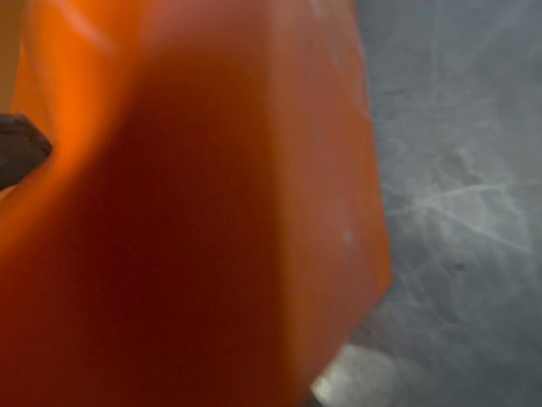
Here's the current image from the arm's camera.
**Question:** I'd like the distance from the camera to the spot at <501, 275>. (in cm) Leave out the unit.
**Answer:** 6.4

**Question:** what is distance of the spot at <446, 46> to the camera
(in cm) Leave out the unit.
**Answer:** 7.5

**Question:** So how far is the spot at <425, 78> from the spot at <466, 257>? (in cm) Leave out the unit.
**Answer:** 5.1

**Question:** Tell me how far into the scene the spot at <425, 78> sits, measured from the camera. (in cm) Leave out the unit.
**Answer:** 7.7

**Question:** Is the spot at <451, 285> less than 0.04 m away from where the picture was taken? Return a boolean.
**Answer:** False

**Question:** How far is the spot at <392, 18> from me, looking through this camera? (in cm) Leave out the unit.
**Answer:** 8.4

